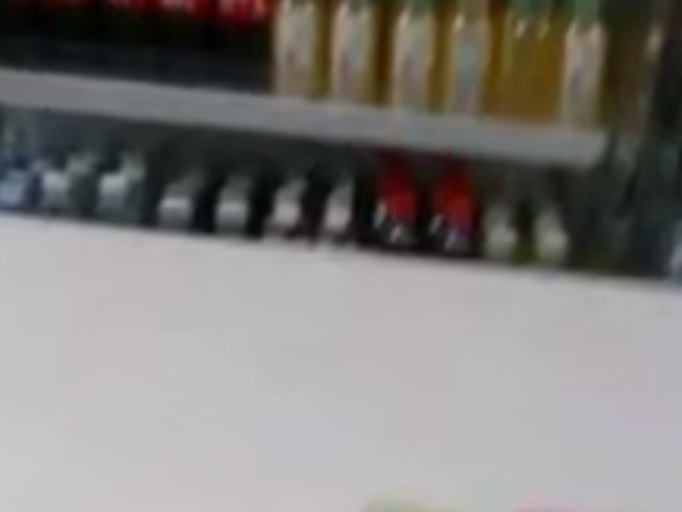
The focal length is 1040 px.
Prompt: Is it more than 3 m from the camera to the surface at x=627, y=152?
Response: no

Prompt: Could you estimate how far the surface at x=617, y=271 is from the camera? Measure in m.
Response: Its depth is about 1.31 m.

Prompt: does the surface at x=642, y=224 exceed 0.92 m in distance from the camera
Response: yes

Prompt: Is the surface at x=557, y=259 more distant from the camera than 3 m?
Response: no

Prompt: Say how far the surface at x=234, y=73 is from the surface at x=633, y=359. Measure in m.
Response: Roughly 0.99 m in a straight line.

Prompt: The surface at x=633, y=359 is how far from the camera? Measure in m.
Response: 0.48 m, roughly.

Prompt: distance camera the surface at x=227, y=491
Measure in m.
Response: 0.34 m.

